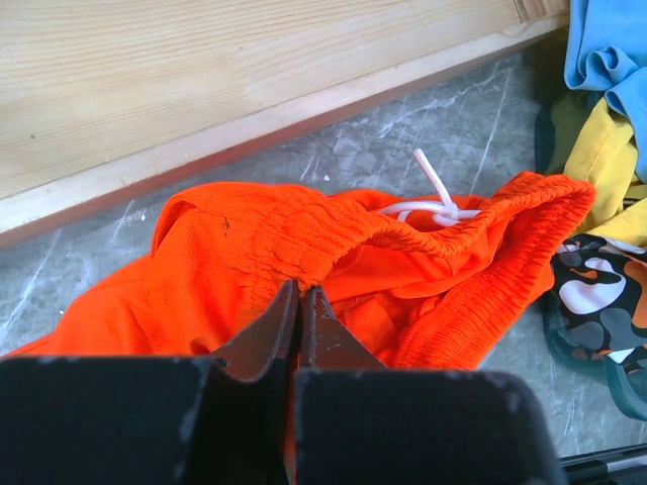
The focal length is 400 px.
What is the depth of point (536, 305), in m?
0.417
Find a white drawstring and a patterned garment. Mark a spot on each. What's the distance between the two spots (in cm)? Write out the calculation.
White drawstring: pixel (448, 214), depth ≈ 25.5 cm
Patterned garment: pixel (601, 272), depth ≈ 31.9 cm
Difference across the image ≈ 15.2 cm
Depth difference = 31.9 − 25.5 = 6.4 cm
Total distance = √(difference across the image² + depth difference²) = √(15.2² + 6.4²) = 16.5 cm
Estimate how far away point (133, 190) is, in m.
0.238
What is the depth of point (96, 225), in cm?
25.5
